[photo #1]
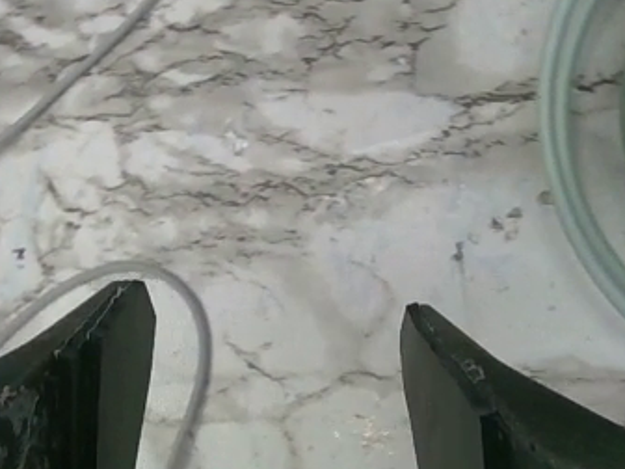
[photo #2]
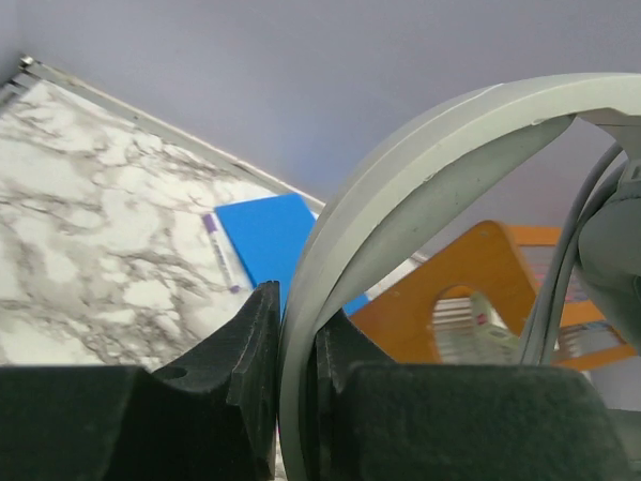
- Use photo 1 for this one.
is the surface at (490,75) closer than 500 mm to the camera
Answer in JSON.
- {"estimate": true}
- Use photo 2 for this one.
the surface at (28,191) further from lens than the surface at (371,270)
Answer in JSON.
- {"estimate": true}
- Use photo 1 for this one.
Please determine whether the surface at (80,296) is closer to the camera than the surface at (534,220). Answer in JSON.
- {"estimate": false}
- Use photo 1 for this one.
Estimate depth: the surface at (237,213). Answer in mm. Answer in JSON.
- {"estimate_mm": 290}
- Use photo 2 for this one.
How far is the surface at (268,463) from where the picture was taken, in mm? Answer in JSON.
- {"estimate_mm": 103}
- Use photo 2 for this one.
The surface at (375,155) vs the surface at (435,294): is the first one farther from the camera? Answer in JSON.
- {"estimate": false}
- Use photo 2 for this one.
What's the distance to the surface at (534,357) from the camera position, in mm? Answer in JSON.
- {"estimate_mm": 170}
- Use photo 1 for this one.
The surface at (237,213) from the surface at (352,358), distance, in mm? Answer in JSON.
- {"estimate_mm": 73}
